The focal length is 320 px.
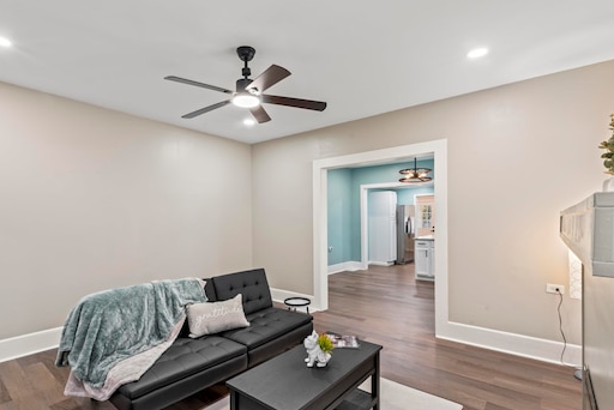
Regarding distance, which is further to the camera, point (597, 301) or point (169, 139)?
point (169, 139)

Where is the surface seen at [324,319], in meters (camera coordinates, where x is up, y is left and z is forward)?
(-1.66, -0.23, 4.55)

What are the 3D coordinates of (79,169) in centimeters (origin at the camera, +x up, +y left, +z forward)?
(43, 280, 369)

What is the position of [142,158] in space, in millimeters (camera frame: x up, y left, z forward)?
(647, 2342, 4320)

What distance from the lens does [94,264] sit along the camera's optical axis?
12.3 ft

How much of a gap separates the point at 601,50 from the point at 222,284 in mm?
4093

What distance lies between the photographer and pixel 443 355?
11.3 feet

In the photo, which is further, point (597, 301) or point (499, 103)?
point (499, 103)

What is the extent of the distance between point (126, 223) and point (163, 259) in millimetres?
759

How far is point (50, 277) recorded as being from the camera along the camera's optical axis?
134 inches

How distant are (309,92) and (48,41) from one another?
7.96 feet

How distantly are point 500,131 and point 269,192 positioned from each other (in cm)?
355

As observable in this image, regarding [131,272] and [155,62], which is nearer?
[155,62]

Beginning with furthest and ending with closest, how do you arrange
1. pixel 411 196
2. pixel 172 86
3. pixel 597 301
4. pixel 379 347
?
pixel 411 196, pixel 172 86, pixel 379 347, pixel 597 301

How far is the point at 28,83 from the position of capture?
10.5ft

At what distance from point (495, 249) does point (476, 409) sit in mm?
1779

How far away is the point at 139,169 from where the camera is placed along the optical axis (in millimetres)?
4286

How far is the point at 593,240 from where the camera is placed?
550mm

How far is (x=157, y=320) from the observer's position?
2.71 m

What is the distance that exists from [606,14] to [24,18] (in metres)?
4.17

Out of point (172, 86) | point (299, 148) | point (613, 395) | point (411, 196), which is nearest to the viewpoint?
point (613, 395)

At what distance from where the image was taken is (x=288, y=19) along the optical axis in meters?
2.34

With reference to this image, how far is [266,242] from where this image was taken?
5758mm
